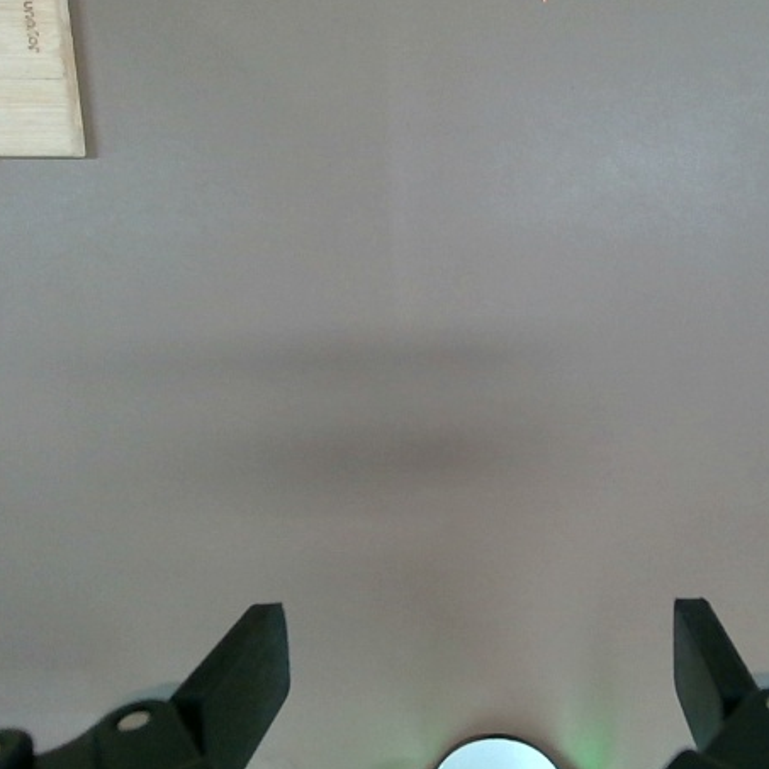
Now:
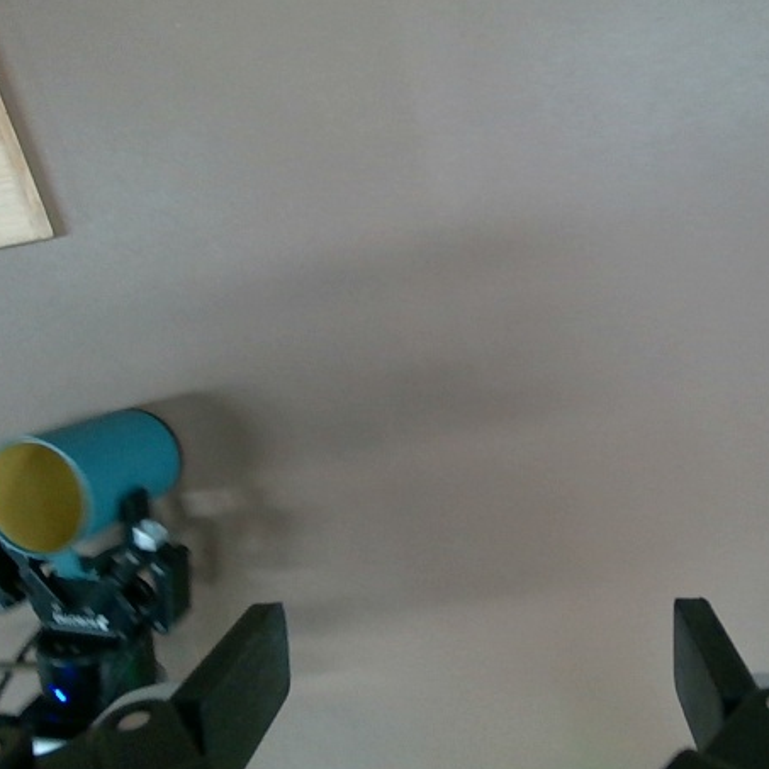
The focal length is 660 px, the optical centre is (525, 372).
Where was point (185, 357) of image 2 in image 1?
[168, 271]
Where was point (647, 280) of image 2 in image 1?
[539, 272]
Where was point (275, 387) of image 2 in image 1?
[236, 308]
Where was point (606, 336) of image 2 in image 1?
[503, 310]
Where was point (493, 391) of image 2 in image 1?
[409, 339]
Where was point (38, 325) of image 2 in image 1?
[52, 223]
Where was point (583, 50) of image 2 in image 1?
[516, 97]
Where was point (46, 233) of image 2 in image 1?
[80, 153]
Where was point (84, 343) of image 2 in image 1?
[86, 245]
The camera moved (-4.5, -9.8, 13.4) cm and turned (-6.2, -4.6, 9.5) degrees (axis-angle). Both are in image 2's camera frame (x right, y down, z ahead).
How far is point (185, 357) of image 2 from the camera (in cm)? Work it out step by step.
In image 1: (168, 271)
Lens distortion: small
With the camera's turn undone = (168, 271) rotated by (6.2, 4.6, -9.5) degrees = (211, 258)
Parallax in y = 258 - 357 = -99 px
Pixels from centre = 258 - 372 = -114 px
Depth = (focal length × move down - pixels from centre × move ahead) / parallax = (660 × (-9.8) - (-114) × 13.4) / (-99) = (-6468 - (-1527.6)) / (-99) = -4940.4 / (-99) = 49.9 cm
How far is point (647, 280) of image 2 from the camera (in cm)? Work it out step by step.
In image 1: (539, 272)
Lens distortion: small
With the camera's turn undone = (539, 272) rotated by (6.2, 4.6, -9.5) degrees = (570, 192)
Parallax in y = 192 - 280 = -88 px
Pixels from centre = 192 - 372 = -180 px
Depth = (focal length × move down - pixels from centre × move ahead) / parallax = (660 × (-9.8) - (-180) × 13.4) / (-88) = (-6468 - (-2412)) / (-88) = -4056 / (-88) = 46.1 cm
